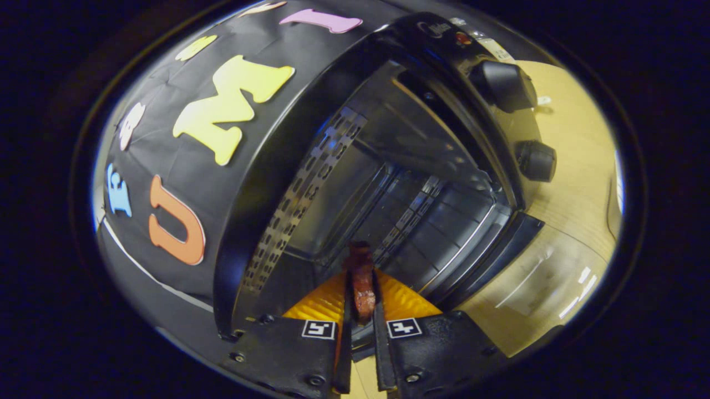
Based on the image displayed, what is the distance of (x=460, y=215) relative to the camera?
0.493 feet

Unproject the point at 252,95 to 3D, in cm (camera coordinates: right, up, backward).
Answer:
(-29.3, 33.6, -32.7)

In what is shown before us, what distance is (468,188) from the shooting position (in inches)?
6.07

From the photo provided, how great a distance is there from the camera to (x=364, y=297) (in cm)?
9.0

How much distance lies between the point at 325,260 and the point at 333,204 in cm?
11.1

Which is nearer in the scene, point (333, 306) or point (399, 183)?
point (333, 306)

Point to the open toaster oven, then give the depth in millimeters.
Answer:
[388, 166], 284 millimeters

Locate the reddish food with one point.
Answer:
(363, 285)

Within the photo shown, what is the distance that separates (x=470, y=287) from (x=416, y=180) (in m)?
0.154

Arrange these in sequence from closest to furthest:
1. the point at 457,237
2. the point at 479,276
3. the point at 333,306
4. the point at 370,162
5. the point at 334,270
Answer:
the point at 333,306, the point at 479,276, the point at 457,237, the point at 334,270, the point at 370,162

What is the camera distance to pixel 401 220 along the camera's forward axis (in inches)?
8.05

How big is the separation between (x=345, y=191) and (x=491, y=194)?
0.737 feet

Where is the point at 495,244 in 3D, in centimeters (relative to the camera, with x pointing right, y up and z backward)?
(11.1, -4.0, -11.0)

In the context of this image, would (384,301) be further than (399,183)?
No

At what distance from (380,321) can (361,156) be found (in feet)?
0.855

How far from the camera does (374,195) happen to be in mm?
279

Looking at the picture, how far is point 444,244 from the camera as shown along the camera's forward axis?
0.485 feet

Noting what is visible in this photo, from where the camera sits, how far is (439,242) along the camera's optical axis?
154 mm

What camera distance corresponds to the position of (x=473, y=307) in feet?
0.366
